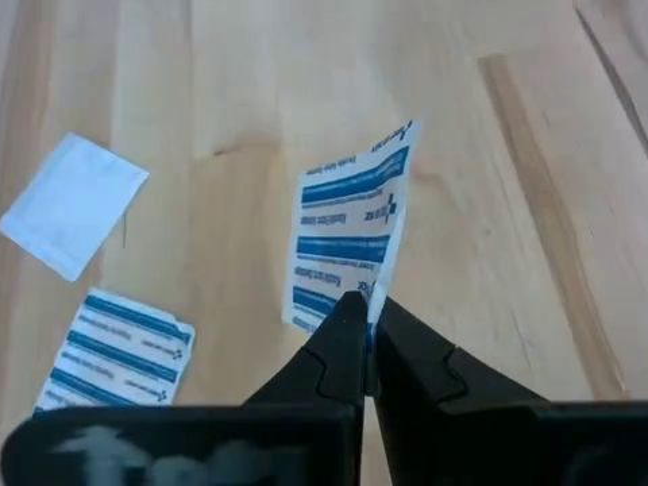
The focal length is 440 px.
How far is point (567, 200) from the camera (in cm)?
15.5
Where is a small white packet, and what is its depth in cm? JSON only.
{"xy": [62, 215], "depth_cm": 21.0}
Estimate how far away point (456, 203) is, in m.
0.16
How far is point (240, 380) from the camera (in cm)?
16.1
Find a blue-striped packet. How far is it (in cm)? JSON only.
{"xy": [123, 357], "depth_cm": 17.5}
